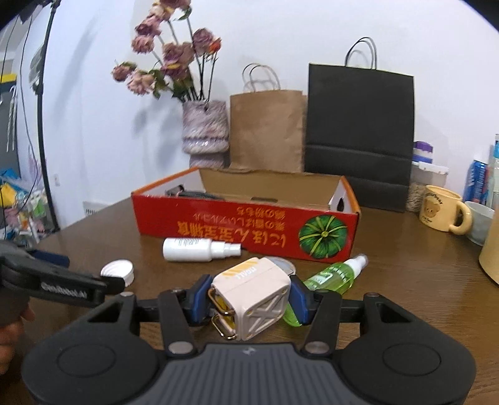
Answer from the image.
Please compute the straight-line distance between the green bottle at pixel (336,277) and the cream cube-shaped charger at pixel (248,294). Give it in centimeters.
12.2 centimeters
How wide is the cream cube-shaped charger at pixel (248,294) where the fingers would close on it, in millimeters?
51 millimeters
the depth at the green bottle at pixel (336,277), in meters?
0.206 meters
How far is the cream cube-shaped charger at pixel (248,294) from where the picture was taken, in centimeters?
11.8 centimeters
